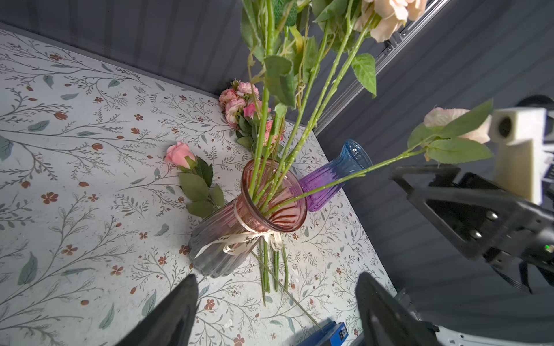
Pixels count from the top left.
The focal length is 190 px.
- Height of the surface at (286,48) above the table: 326 mm.
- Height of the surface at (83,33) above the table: 17 mm.
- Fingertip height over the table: 289 mm.
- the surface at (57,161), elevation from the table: 0 mm.
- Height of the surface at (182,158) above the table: 40 mm.
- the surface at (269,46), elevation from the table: 324 mm.
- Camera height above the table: 374 mm.
